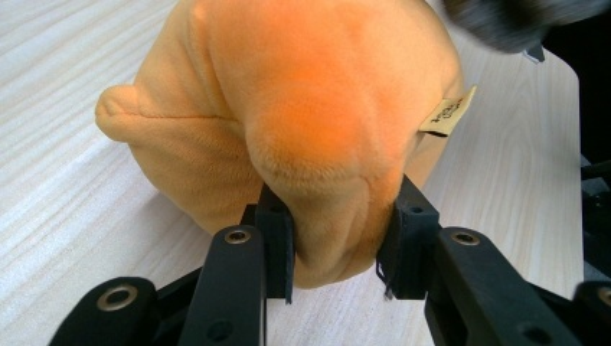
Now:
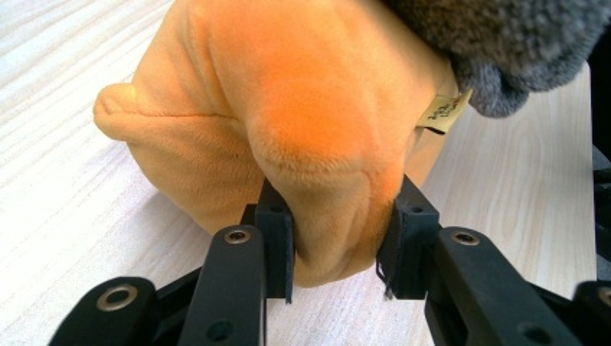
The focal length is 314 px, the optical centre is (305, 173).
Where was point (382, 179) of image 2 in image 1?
[381, 184]
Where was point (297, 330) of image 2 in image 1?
[296, 331]
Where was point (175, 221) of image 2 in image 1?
[175, 222]
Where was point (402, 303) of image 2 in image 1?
[401, 304]
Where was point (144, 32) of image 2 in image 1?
[146, 33]
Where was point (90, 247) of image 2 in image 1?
[90, 247]
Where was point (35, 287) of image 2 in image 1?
[35, 287]
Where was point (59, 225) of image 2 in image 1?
[60, 225]
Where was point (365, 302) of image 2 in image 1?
[362, 304]
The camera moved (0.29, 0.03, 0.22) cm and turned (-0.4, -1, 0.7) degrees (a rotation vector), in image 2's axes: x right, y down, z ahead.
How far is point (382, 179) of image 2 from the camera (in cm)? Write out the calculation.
Match in image 1: (381, 184)
Lens distortion: small
Without the rotation = (381, 184) rotated by (0.4, 1, -0.7) degrees = (387, 181)
Shift in x = 387 - 382 = 5 px, too small to triangulate
Depth ≈ 7.8 cm
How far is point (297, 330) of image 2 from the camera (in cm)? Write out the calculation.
Match in image 1: (296, 331)
Lens distortion: small
Without the rotation = (296, 331) rotated by (0.4, 1, -0.7) degrees = (303, 328)
Shift in x = 303 - 297 = 6 px, too small to triangulate
Depth ≈ 13.9 cm
